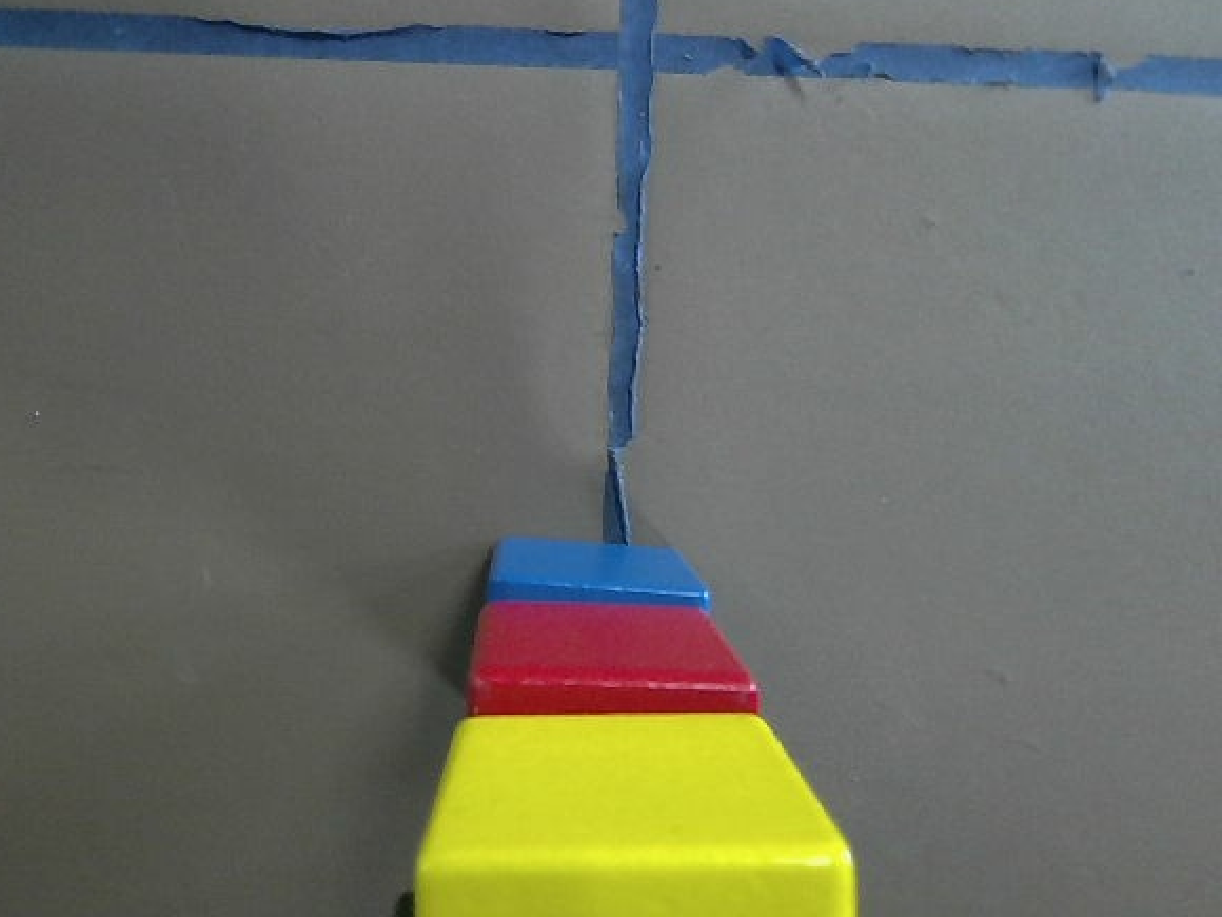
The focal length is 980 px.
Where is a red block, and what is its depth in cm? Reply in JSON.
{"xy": [544, 658], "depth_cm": 17.8}
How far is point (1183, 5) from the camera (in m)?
0.265
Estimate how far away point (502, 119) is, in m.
0.260
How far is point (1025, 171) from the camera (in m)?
0.266
